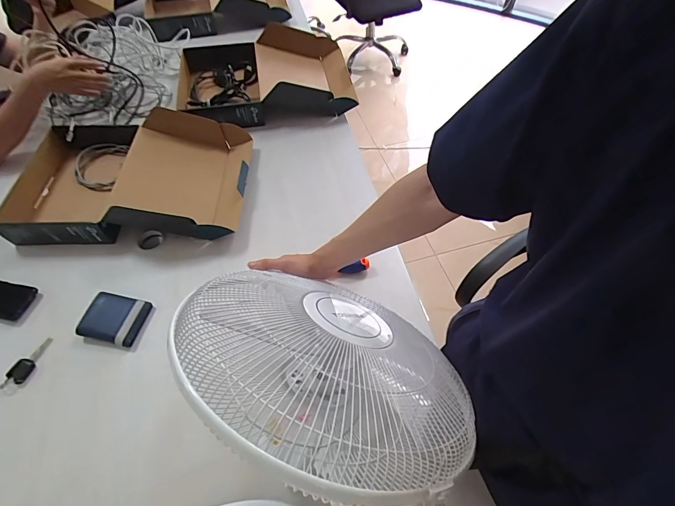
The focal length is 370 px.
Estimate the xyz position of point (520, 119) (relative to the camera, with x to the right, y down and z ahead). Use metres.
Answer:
(0.155, -0.113, 0.313)

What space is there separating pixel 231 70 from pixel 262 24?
0.914 ft

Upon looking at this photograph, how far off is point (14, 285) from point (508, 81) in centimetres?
94.4

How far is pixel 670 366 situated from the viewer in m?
0.220

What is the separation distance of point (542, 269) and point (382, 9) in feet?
7.423

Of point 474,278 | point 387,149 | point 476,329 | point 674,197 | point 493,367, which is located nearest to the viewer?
point 674,197

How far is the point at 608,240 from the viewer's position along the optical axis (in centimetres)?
26.3

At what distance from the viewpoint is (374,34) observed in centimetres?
220.0

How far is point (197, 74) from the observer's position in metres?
1.138

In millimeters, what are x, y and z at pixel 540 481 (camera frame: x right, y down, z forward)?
(214, 241, 382)

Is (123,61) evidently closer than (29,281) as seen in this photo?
No

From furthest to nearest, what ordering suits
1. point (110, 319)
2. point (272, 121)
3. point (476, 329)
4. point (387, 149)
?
1. point (387, 149)
2. point (272, 121)
3. point (110, 319)
4. point (476, 329)

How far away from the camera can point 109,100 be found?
1047 mm

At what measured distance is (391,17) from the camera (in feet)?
6.862

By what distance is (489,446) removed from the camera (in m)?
0.446

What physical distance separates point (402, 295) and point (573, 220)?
0.520 metres

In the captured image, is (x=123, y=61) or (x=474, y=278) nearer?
(x=474, y=278)

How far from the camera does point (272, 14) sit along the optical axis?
1223 mm

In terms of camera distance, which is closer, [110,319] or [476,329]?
[476,329]

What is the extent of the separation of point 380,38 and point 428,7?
38.2 cm

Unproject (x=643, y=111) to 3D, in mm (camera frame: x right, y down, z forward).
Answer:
(191, -88, 230)

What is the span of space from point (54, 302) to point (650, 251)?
931 millimetres

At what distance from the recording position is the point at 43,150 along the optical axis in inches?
36.02
